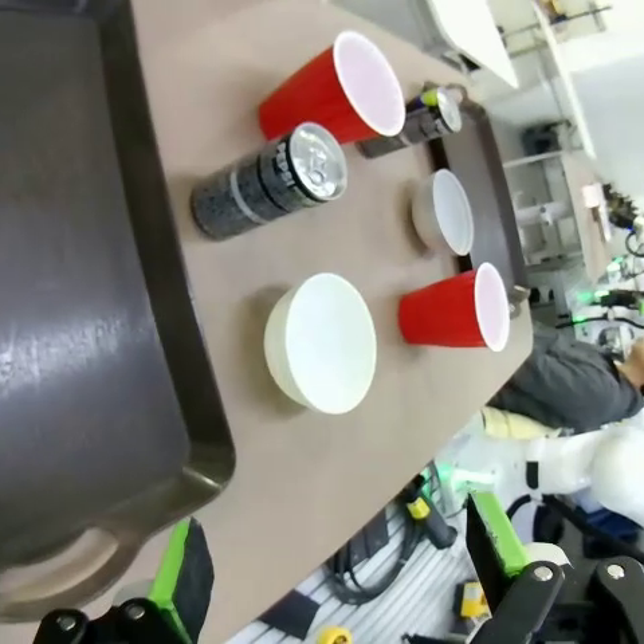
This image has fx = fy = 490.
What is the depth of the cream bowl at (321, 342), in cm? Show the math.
True span ~ 10.6 cm
Edges: (319, 274), (319, 411)
Span in pixels = 411 - 274 = 137 px
Depth = focal length * true span / span in pixels = 490 * 10.6 / 137 = 37.9 cm
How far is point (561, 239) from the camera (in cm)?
328.9
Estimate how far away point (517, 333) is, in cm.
91.3
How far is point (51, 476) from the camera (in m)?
0.247
